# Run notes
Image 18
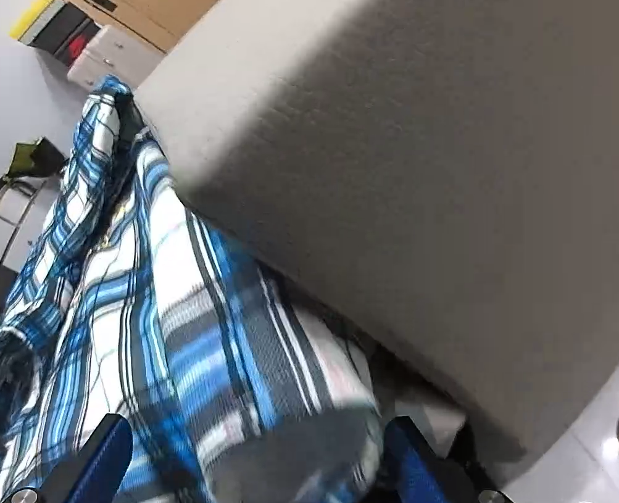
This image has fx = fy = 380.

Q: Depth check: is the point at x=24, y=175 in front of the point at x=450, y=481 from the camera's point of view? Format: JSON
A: {"result": false}
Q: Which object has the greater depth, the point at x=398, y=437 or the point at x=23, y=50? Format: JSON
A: {"result": "point at x=23, y=50"}
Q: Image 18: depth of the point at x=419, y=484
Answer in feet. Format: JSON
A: {"result_ft": 0.3}
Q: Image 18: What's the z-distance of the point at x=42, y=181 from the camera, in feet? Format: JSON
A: {"result_ft": 5.0}
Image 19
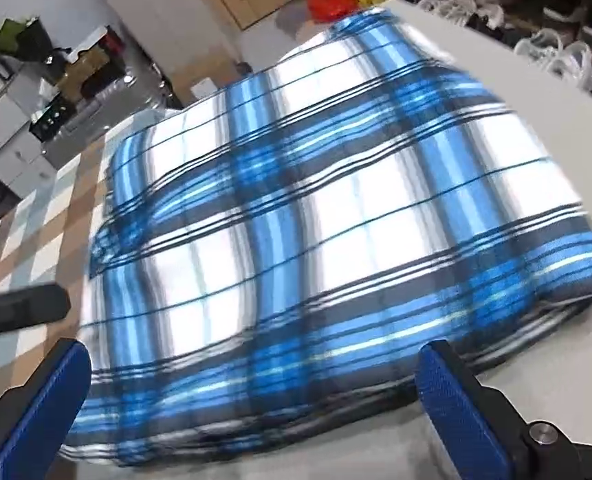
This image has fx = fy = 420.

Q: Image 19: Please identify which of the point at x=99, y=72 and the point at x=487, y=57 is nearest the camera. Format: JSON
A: {"result": "point at x=487, y=57"}
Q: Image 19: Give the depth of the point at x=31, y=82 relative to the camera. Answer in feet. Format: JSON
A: {"result_ft": 4.6}
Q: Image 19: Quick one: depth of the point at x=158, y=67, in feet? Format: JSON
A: {"result_ft": 4.5}
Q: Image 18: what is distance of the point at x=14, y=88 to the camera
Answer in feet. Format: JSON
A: {"result_ft": 4.4}
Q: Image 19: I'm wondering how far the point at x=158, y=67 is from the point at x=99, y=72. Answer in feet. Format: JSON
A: {"result_ft": 0.8}
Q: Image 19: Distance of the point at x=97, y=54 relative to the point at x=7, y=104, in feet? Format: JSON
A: {"result_ft": 1.4}
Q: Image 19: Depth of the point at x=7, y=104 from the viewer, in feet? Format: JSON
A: {"result_ft": 4.1}
